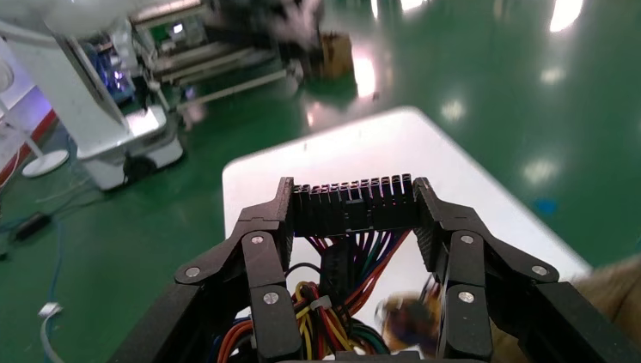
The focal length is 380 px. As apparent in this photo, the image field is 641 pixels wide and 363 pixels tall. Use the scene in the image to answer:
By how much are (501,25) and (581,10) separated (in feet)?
2.08

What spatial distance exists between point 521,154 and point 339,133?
4.160 ft

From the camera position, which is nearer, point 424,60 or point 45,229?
point 45,229

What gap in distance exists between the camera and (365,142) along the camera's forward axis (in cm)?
102.4

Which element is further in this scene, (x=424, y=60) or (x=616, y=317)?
(x=424, y=60)

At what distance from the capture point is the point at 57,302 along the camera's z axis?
73.76 inches

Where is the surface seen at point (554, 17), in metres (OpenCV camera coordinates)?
(1.990, -1.395, 3.124)

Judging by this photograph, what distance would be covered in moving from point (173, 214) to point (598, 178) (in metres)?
2.21

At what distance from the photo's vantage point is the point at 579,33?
2786 mm

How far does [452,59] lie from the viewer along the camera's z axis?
2954mm

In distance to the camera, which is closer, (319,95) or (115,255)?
(115,255)

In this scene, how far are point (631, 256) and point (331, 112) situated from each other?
192.3cm

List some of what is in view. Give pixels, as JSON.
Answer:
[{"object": "black connector", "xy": [351, 208]}]

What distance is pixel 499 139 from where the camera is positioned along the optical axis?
2.04 meters

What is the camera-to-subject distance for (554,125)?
2022 mm

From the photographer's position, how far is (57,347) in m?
1.66

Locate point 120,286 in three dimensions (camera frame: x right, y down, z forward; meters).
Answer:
(-0.994, 0.523, 1.871)

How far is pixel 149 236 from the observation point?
83.65 inches
